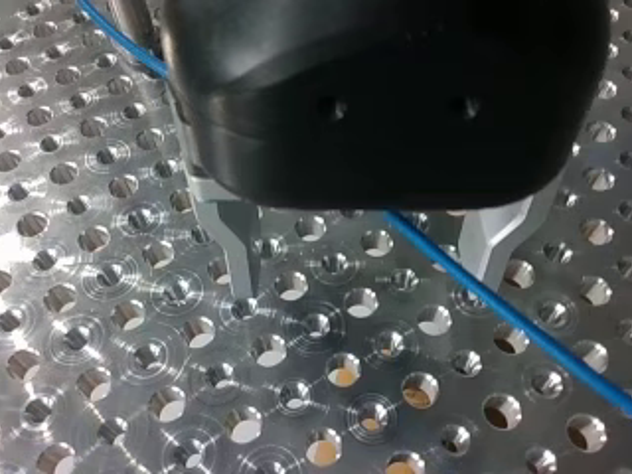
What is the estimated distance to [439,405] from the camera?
149 mm

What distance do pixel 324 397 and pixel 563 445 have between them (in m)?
0.059

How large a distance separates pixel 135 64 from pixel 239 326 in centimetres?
11.2

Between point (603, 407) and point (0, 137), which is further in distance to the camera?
point (0, 137)

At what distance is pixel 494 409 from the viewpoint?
150mm

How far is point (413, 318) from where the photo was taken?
162 millimetres

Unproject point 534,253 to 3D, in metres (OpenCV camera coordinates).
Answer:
(0.063, 0.005, 0.172)

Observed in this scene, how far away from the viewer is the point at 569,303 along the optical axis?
16.3 centimetres

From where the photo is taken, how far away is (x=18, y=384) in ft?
0.508

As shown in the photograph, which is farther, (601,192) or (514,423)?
(601,192)

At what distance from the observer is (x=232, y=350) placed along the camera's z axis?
0.158m

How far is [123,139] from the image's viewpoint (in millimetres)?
199

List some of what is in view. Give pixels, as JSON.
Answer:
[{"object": "blue cable", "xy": [528, 326]}]

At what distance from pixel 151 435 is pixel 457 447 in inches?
2.95

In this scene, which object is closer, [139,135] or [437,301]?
[437,301]

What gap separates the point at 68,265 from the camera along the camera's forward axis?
0.570ft

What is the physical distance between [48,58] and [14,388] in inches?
4.91

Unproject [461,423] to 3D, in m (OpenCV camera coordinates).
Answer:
(0.036, 0.046, 0.147)
